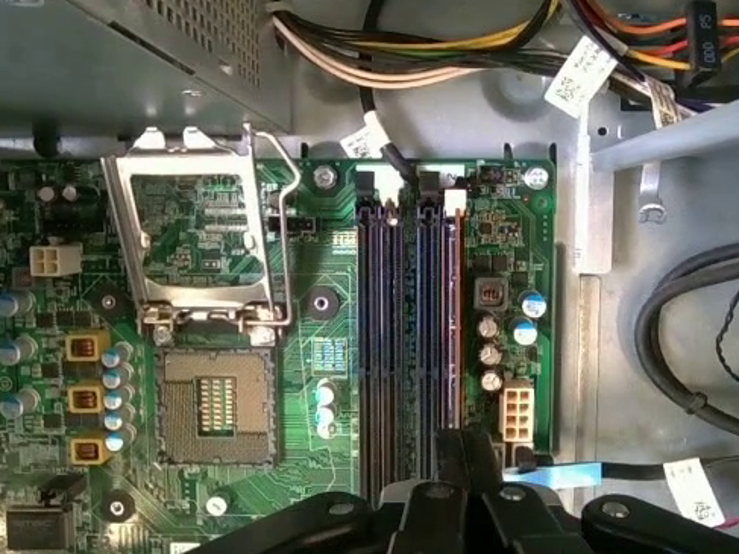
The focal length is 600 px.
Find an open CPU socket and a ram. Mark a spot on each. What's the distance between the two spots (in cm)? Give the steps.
Open CPU socket: at (216, 410), depth ≈ 21.2 cm
Ram: at (451, 333), depth ≈ 19.8 cm
Offset across the image ≈ 8.8 cm
Depth offset = 21.2 − 19.8 = 1.4 cm
Total distance = √(offset across the image² + depth offset²) = √(8.8² + 1.4²) = 8.9 cm
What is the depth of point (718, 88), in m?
0.184
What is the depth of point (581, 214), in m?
0.214
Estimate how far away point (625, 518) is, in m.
0.104
